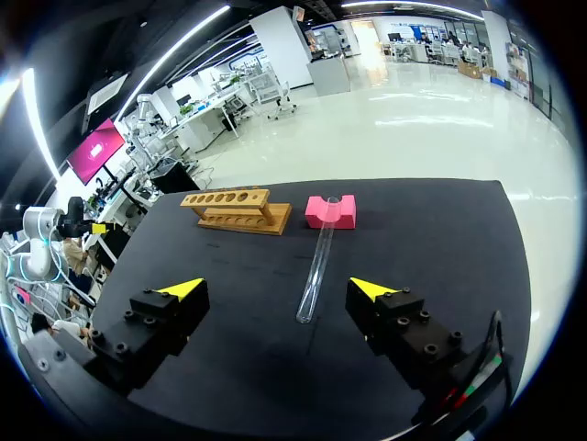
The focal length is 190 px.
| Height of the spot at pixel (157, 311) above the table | 21.8 centimetres |
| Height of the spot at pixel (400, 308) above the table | 18.2 centimetres |
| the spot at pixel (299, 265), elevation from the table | 0.0 centimetres |
